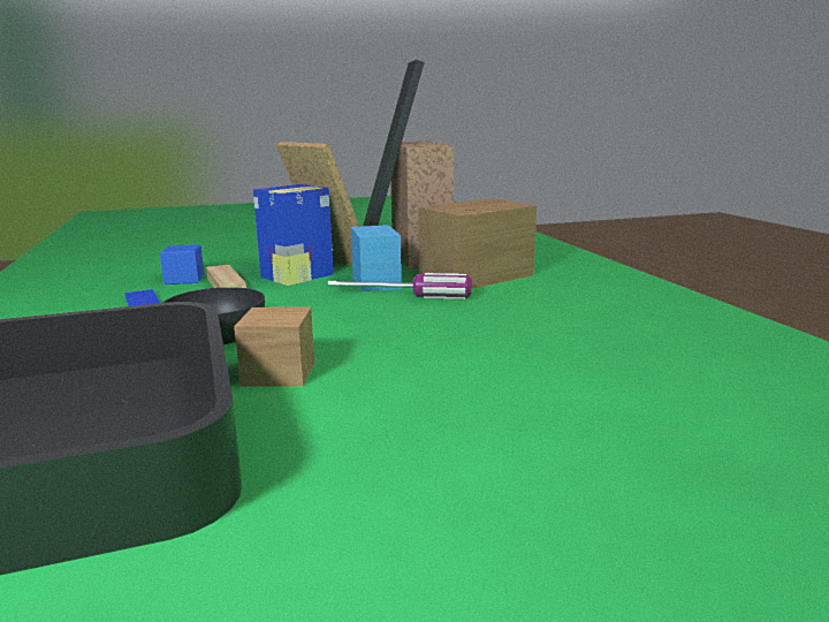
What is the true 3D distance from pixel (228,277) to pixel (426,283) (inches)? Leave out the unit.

8

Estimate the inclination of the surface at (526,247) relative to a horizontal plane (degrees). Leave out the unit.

90

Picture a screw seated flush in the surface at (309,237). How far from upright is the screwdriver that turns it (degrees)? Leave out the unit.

90

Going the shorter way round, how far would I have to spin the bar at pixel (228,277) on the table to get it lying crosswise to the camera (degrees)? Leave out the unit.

64

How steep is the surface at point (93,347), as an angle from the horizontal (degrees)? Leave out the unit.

90

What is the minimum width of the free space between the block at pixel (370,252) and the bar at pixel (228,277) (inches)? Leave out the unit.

4

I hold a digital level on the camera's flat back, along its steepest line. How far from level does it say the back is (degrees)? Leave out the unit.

72

